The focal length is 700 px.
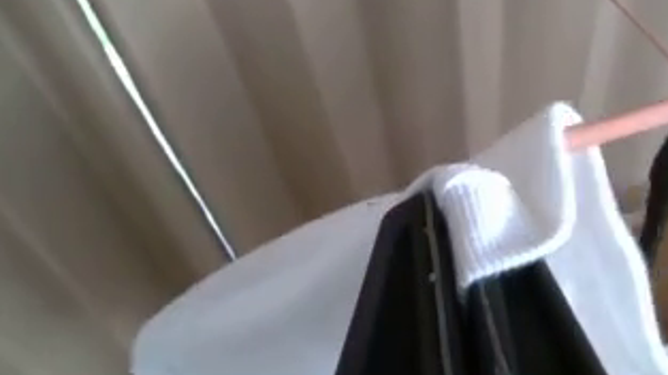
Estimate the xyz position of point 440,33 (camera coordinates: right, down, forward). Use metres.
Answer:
(0.137, -0.194, 0.885)

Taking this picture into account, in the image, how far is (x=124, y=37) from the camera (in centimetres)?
73.8

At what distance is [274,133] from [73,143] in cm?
23.8

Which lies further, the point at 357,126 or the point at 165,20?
the point at 357,126

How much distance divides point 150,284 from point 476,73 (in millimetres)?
561

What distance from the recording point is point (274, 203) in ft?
3.31

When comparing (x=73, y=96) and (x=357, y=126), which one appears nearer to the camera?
(x=73, y=96)

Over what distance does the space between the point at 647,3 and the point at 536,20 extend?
190 millimetres

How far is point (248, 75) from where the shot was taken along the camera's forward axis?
836 mm

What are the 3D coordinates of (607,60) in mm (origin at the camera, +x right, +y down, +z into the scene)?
(419, -194, 1046)

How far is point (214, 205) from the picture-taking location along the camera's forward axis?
0.96 metres

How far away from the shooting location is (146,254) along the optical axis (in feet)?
3.26

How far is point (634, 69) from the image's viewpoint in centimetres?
108.7

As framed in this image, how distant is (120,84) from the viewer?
2.545 feet

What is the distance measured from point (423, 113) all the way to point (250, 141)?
0.25 m

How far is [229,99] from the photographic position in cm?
85.0

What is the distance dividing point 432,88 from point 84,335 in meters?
0.63

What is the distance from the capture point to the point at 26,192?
838 millimetres

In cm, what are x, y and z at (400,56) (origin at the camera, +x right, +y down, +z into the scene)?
(8.6, -16.4, 88.8)

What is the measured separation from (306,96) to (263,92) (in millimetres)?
56

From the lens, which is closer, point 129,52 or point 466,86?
point 129,52
